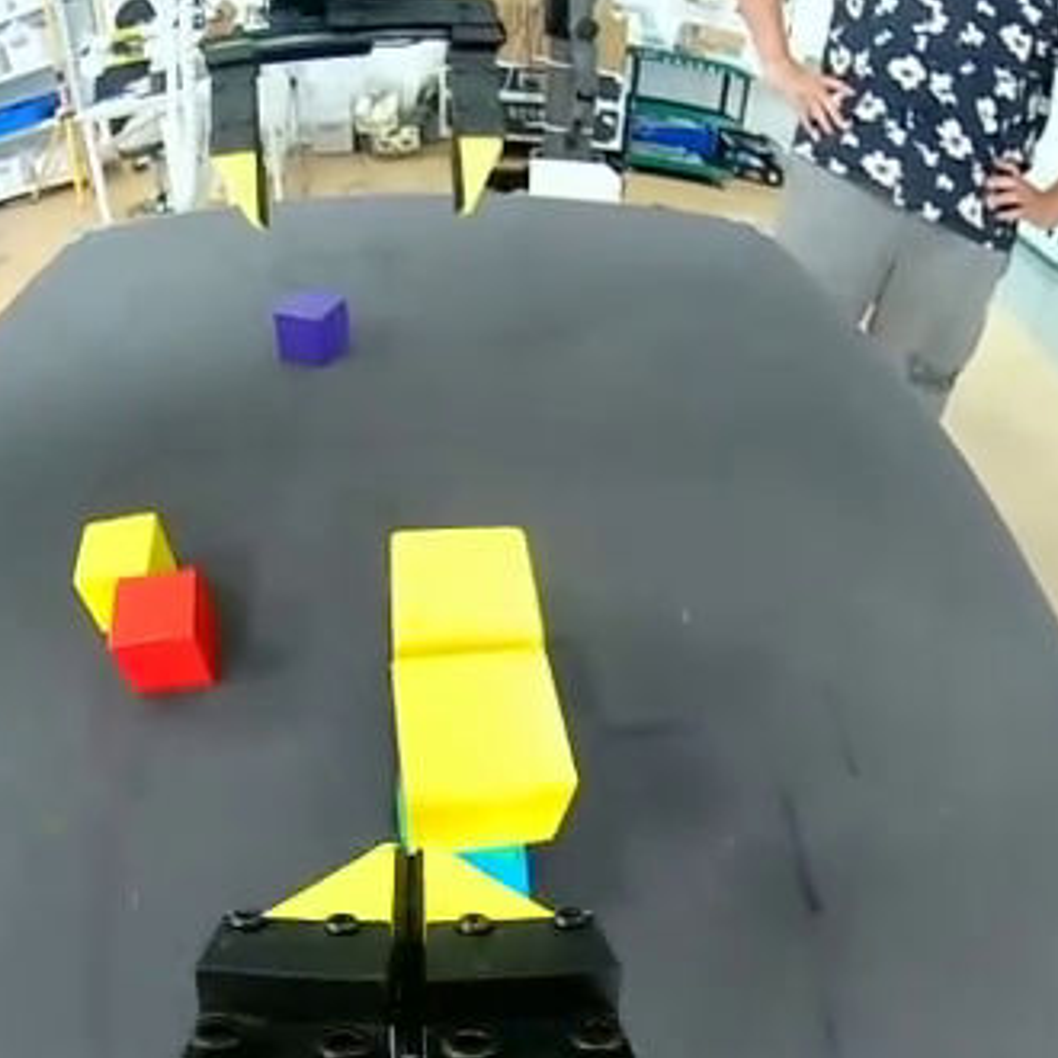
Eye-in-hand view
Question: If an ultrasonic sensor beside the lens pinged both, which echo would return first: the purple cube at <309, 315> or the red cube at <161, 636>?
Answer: The red cube

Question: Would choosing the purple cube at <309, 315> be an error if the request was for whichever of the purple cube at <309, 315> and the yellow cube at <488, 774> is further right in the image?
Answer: Yes

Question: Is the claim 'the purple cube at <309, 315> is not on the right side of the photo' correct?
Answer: Yes

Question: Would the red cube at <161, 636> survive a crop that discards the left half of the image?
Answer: No

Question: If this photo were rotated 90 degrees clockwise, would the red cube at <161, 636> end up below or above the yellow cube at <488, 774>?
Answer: Above

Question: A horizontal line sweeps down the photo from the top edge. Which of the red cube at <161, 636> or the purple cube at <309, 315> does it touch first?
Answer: The purple cube

